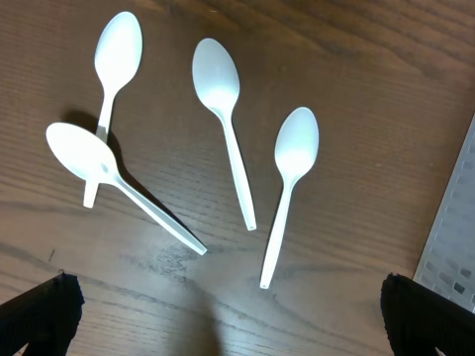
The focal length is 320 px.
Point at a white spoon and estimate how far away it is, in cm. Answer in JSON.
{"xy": [216, 77], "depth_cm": 26.6}
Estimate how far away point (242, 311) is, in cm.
30.7
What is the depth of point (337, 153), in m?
0.28
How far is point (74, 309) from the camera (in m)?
0.09
